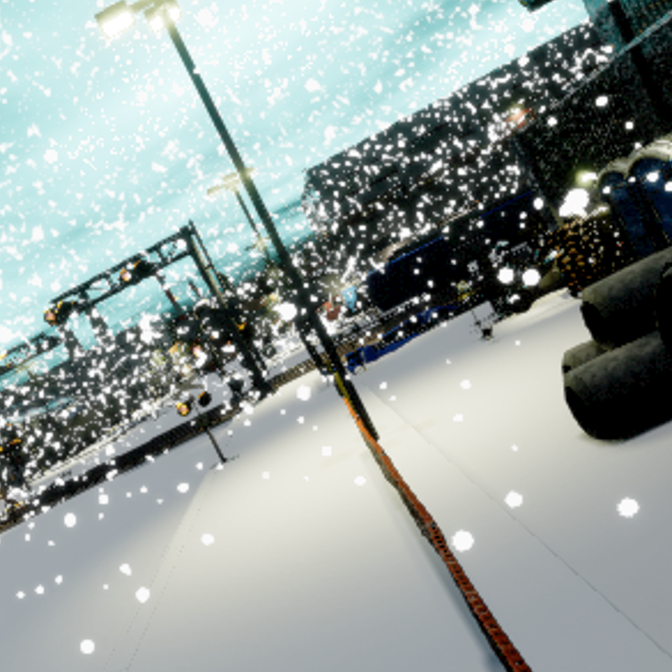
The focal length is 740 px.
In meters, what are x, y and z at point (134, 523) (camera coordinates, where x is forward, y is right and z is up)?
(20.08, -5.82, -5.45)

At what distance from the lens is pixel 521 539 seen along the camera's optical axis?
770cm

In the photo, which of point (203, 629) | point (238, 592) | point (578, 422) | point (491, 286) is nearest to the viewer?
point (203, 629)

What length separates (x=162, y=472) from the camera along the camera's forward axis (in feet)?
92.0

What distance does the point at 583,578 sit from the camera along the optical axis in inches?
266

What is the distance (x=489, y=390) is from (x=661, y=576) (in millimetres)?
9492

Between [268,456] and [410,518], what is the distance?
32.0ft

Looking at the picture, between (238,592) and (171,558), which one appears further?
(171,558)

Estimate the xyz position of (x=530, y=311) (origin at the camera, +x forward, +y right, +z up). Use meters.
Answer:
(23.46, 5.61, 0.54)

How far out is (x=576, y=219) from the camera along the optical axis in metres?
21.9

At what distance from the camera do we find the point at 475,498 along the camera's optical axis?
9.43m

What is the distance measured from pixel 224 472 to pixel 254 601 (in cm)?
1076

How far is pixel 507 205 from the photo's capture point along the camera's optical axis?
116ft

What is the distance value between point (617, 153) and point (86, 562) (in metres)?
17.5

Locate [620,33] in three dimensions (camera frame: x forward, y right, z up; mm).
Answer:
(18197, 6054, 6527)

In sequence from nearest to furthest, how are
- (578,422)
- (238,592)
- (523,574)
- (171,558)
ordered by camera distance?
(523,574) → (238,592) → (578,422) → (171,558)

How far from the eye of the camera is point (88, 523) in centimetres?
2411

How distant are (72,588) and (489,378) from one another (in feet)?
34.4

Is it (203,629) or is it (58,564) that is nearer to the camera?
(203,629)

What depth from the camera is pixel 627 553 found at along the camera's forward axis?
6.88 m

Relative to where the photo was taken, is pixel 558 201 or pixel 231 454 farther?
pixel 558 201

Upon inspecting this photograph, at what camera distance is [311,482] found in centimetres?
1416

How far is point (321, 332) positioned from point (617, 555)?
28.8 ft
